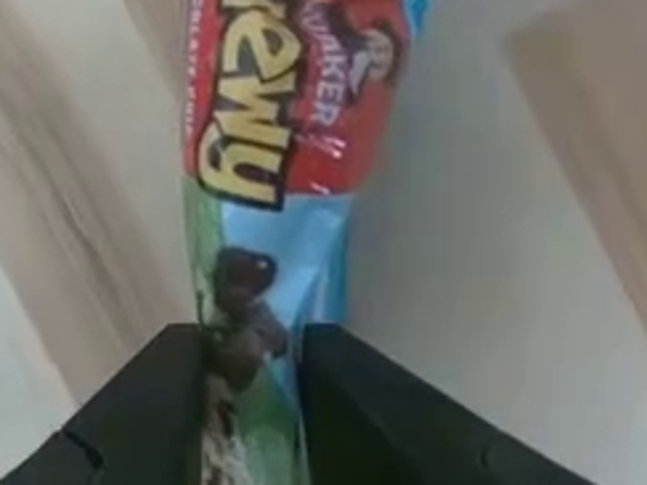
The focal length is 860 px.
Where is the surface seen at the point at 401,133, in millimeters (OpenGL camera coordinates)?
(10, 15, -119)

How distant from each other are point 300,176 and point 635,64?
4.6 cm

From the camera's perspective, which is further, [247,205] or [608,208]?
[608,208]

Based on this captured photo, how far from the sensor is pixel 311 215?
9.4cm

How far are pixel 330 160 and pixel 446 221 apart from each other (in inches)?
1.28

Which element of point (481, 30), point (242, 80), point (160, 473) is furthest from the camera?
point (481, 30)

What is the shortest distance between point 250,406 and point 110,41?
0.06 m

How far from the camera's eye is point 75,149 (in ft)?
0.42

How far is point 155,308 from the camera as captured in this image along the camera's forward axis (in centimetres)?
13.3

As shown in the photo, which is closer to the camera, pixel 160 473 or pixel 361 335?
pixel 160 473

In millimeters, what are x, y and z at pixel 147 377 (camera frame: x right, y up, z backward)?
(-18, -14, -86)

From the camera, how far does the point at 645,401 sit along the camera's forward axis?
0.12m

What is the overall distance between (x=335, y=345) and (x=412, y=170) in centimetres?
3.1

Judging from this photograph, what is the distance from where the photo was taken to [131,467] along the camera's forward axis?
0.07m

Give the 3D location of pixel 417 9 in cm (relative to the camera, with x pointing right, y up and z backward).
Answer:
(0.9, 2.4, -9.2)

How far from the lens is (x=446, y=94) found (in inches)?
4.59

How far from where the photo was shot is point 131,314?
0.13 m

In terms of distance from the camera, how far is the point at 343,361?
0.10 m

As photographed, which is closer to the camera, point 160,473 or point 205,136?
point 160,473

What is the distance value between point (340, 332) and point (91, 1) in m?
0.06

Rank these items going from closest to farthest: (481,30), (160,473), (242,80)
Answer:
(160,473), (242,80), (481,30)

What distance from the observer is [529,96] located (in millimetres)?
115

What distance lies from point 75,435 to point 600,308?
0.245ft
